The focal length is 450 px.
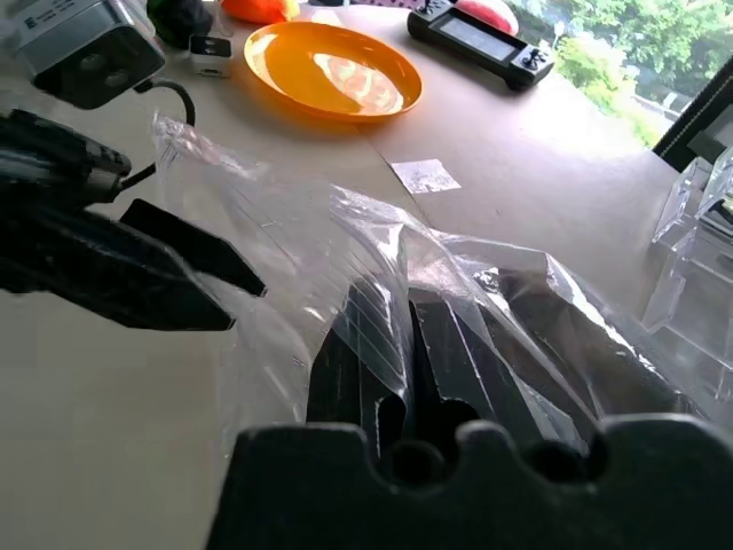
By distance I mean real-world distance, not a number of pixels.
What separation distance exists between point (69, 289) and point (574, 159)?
505 mm

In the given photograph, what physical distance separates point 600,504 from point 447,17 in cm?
70.3

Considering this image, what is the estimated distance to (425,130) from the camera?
0.471 m

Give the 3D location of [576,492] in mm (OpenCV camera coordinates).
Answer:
(24, 24, 51)

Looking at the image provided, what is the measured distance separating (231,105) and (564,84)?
481 millimetres

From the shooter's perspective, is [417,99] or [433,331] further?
[417,99]

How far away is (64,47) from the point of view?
5.44 inches

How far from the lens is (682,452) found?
0.170ft

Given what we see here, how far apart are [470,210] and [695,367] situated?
7.82 inches

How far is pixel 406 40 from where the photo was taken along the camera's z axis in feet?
2.059

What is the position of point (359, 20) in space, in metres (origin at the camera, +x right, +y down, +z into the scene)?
(-0.005, -0.366, 0.641)

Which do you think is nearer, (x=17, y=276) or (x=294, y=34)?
(x=17, y=276)

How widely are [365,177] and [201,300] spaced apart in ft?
0.915

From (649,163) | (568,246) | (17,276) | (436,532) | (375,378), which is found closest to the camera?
(436,532)

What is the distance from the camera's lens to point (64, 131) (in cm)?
13.8

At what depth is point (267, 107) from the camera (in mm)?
436

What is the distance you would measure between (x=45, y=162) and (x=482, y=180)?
36.5 cm

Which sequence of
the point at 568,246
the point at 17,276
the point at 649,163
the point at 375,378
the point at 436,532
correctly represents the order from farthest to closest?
the point at 649,163, the point at 568,246, the point at 17,276, the point at 375,378, the point at 436,532

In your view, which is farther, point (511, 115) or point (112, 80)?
point (511, 115)

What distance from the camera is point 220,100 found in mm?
428

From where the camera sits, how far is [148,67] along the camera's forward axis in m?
0.161

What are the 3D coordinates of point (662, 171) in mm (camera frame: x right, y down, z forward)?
(351, -123, 524)

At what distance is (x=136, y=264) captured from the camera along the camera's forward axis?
0.130 m
